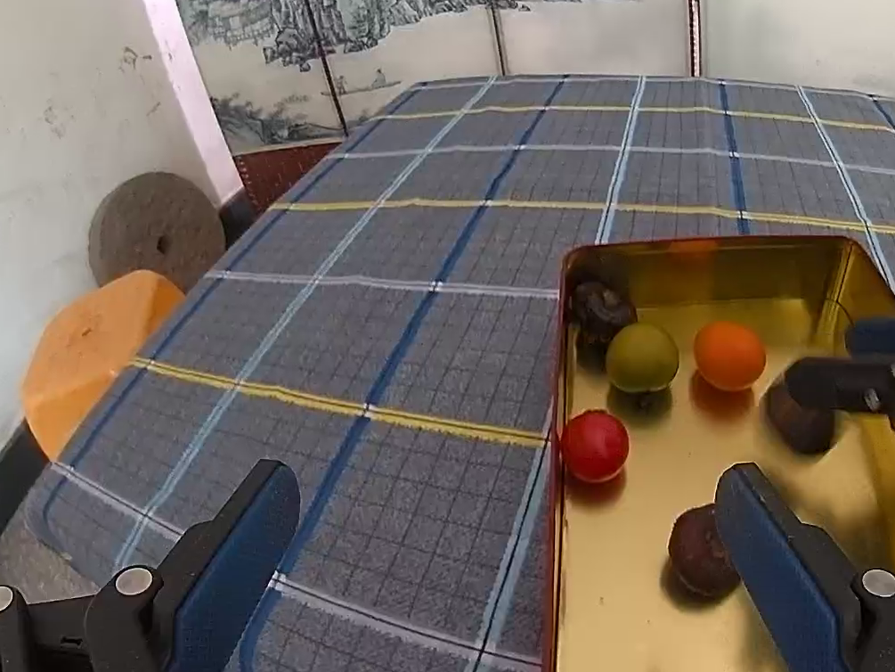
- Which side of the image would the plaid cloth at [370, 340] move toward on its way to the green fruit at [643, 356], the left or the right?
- right
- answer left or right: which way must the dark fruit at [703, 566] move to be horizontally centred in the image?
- left
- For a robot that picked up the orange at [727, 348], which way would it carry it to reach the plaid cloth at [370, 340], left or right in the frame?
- left
